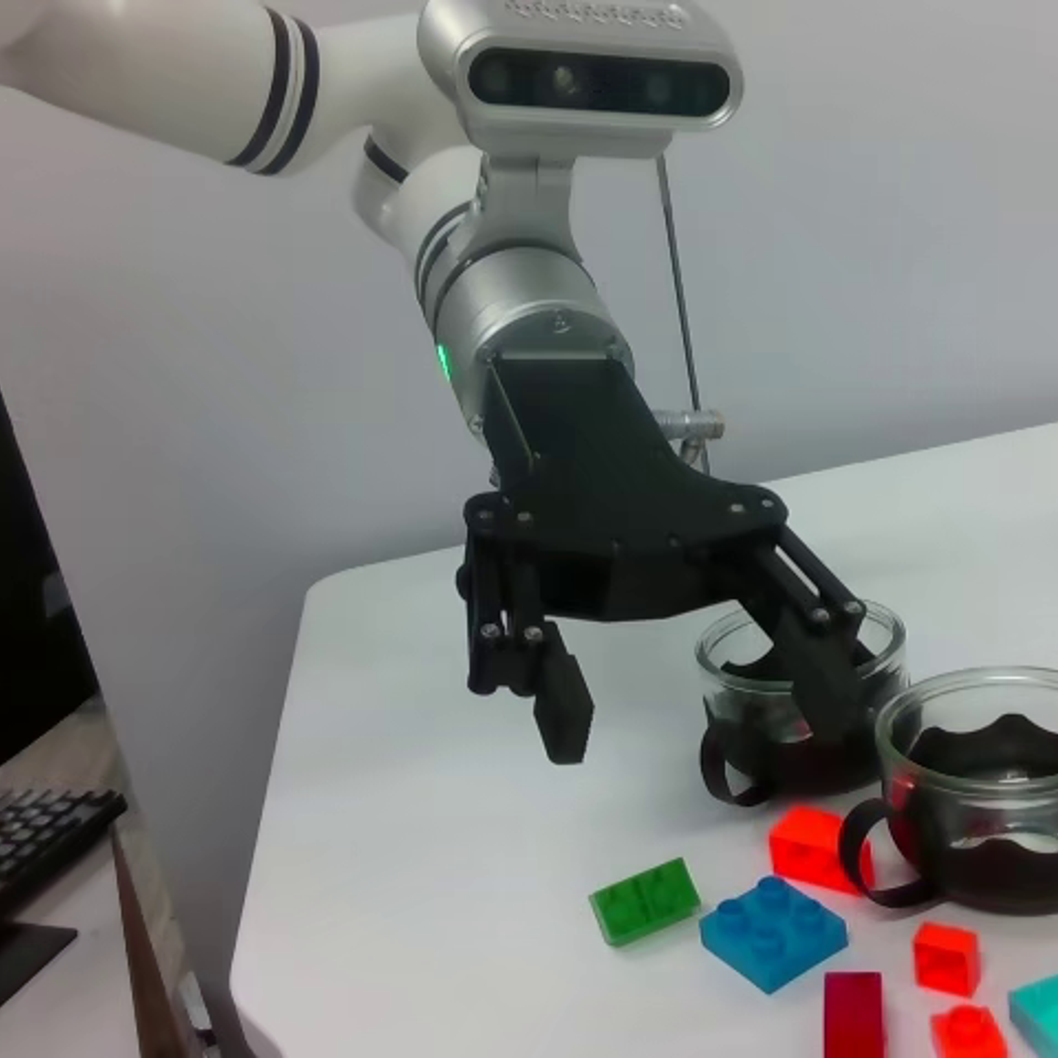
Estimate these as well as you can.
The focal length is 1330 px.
> Give me the width of the green block, please. I need it in cm. Round it. Say it as you would aloud.
Two centimetres
> length the green block please
I need it in cm. Round it. Say it as you would aloud.
Three centimetres
